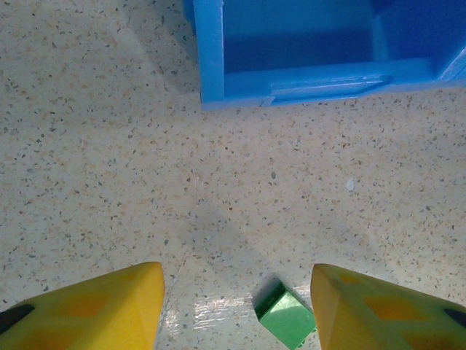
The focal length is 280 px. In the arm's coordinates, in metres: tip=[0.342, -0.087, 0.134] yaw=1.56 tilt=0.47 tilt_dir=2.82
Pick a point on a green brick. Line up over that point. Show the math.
Green brick: at (286, 319)
Where the gripper would land: (213, 215)
Error right in the picture ≈ 0.054 m
Error up in the picture ≈ -0.077 m
Picture right, in the arm's axes = (cos(yaw), sin(yaw)) = (cos(1.56), sin(1.56)) = (0.011, 1.000)
Picture up, in the arm's axes = (-sin(yaw), cos(yaw)) = (-1.000, 0.011)
Move = error right · picture right + error up · picture up = 0.054 · (0.011, 1.000) + (-0.077) · (-1.000, 0.011) = (0.078, 0.053) m
Goal = tip + move = (0.342, -0.087) + (0.078, 0.053) = (0.420, -0.034) m
Length of the move = √(0.078² + 0.053²) = 0.094 m
Already lined up (within 0.02 m)? 0.094 ≥ 0.02, so no
